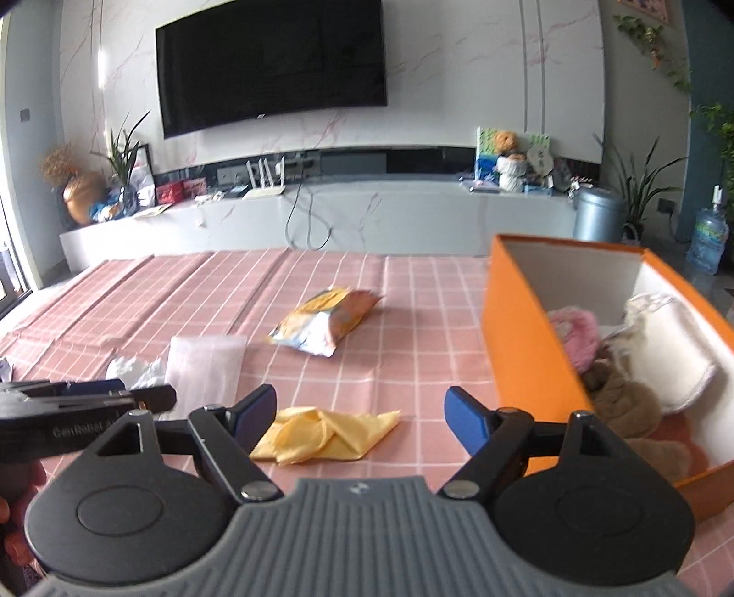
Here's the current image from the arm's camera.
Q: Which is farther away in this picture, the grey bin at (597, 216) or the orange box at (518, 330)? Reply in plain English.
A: Of the grey bin at (597, 216) and the orange box at (518, 330), the more remote from the camera is the grey bin.
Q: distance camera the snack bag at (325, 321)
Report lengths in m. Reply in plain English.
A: Judging by eye, the snack bag at (325, 321) is 0.36 metres from the camera.
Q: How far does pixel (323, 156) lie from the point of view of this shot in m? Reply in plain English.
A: Pixel (323, 156) appears at a camera distance of 1.64 metres.
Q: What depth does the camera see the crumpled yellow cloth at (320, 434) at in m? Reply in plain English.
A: Looking through the camera, the crumpled yellow cloth at (320, 434) is about 0.26 metres away.
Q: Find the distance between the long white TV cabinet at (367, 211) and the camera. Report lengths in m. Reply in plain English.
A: Along the camera's viewing axis, the long white TV cabinet at (367, 211) is 1.50 metres out.
